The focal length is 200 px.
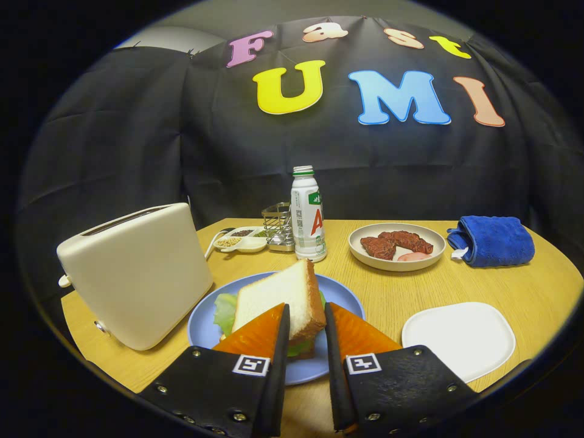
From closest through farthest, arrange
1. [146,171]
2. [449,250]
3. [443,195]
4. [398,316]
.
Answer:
1. [398,316]
2. [449,250]
3. [443,195]
4. [146,171]

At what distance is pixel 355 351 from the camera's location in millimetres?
69

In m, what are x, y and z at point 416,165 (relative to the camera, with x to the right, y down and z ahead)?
(0.411, -0.210, 0.534)

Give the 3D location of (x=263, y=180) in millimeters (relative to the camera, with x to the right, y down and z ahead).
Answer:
(-110, -165, 725)

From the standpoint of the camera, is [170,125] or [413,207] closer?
[413,207]

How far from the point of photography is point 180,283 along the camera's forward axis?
219mm

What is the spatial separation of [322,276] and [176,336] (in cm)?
22.4

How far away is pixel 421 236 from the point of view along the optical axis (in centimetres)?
37.4

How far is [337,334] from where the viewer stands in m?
0.088

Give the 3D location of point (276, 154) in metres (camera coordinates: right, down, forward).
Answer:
(-0.060, -0.271, 0.680)

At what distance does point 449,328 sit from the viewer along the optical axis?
0.125 m

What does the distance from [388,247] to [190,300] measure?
36.1 centimetres

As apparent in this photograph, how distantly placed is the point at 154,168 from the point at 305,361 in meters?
0.927

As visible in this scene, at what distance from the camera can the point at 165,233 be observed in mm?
208

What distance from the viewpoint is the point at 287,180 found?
0.696 m

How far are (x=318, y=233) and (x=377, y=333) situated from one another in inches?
11.06

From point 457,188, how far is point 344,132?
18.40 inches

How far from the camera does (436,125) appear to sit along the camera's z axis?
458 mm

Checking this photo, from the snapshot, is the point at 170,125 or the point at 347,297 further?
the point at 170,125

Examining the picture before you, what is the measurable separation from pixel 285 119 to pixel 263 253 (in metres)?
0.550

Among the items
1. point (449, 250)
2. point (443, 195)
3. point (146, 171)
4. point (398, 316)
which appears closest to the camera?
point (398, 316)

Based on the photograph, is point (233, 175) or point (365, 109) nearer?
point (365, 109)

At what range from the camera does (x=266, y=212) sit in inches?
17.06
